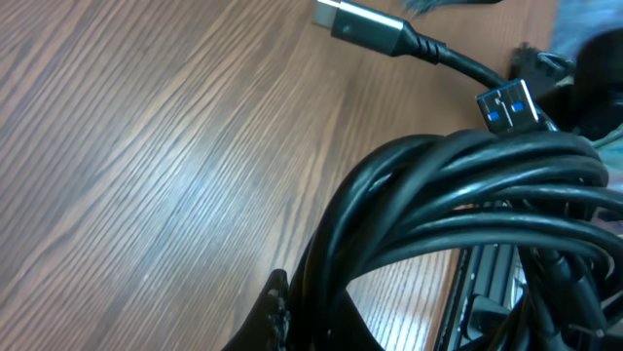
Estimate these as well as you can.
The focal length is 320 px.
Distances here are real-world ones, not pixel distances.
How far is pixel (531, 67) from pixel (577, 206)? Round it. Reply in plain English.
Approximately 45cm.
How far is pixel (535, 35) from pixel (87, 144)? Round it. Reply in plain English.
Approximately 64cm.
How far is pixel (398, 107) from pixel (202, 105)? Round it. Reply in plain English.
Approximately 23cm.
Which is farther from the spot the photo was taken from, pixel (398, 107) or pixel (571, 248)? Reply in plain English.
I'd go with pixel (398, 107).
